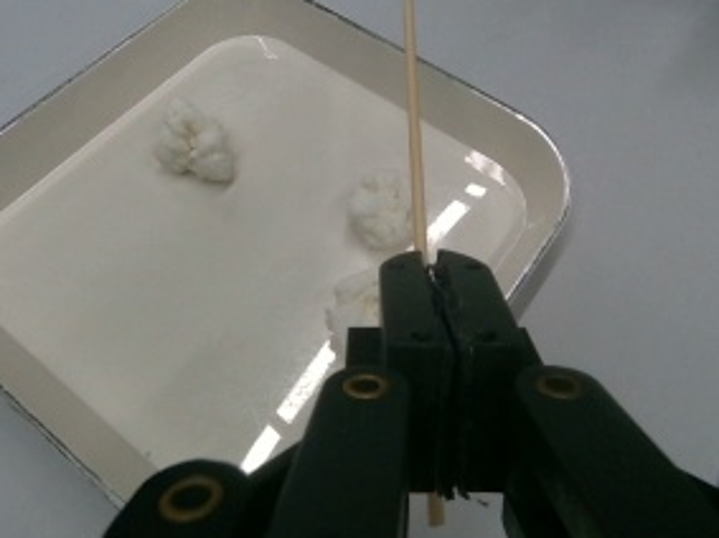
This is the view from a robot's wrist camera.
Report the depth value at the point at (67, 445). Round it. about 13 cm
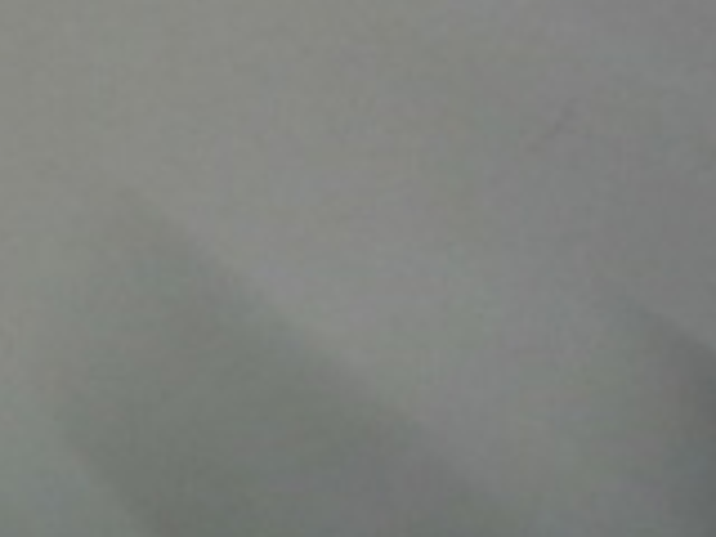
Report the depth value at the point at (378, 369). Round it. about 12 cm
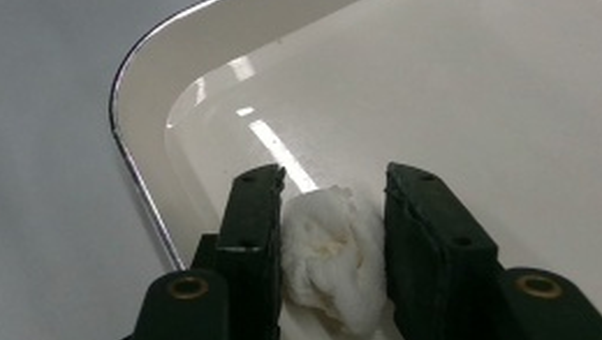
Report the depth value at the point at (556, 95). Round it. about 13 cm
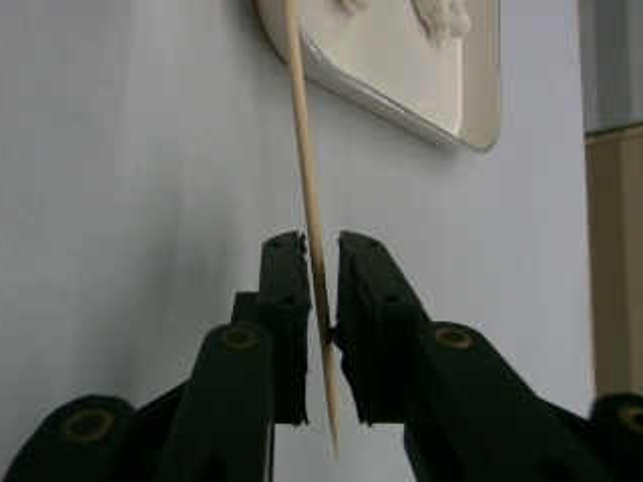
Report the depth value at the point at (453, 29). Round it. about 21 cm
